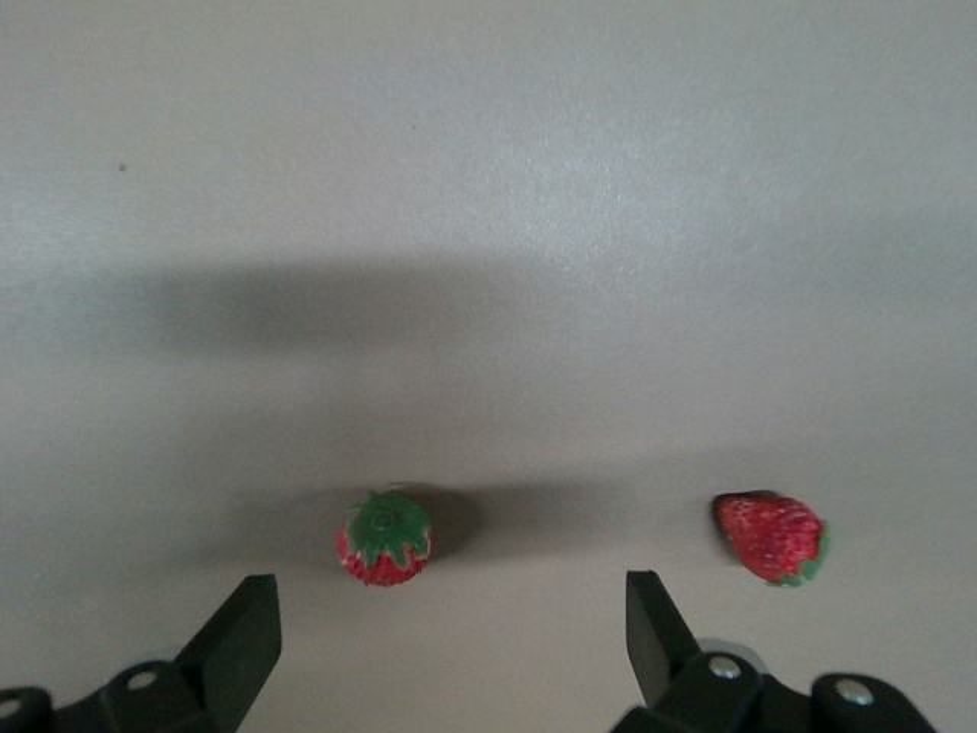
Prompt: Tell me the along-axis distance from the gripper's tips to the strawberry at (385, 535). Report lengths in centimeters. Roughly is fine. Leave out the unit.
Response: 4

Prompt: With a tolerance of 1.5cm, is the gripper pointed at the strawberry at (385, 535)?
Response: No

